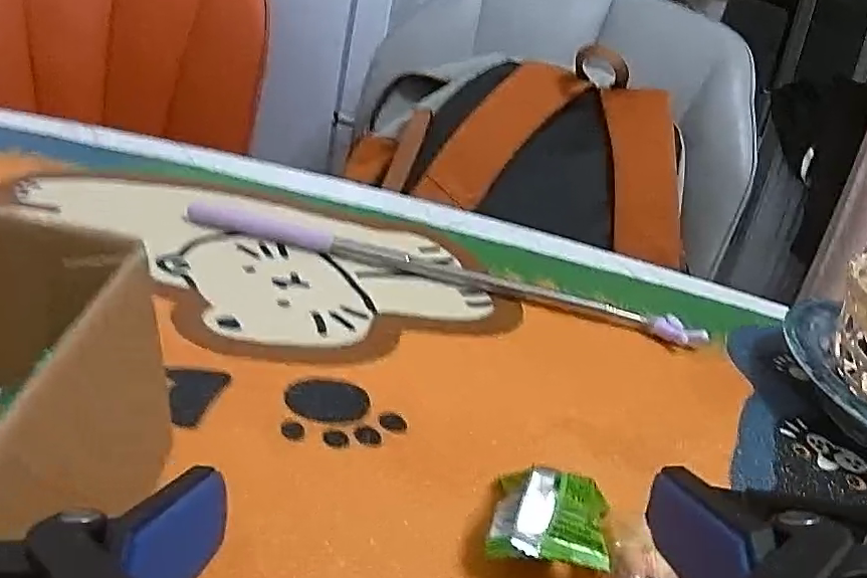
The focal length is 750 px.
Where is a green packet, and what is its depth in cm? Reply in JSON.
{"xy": [551, 515], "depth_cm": 24.8}
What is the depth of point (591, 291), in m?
0.458
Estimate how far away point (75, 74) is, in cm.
93.8
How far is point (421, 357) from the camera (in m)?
0.361
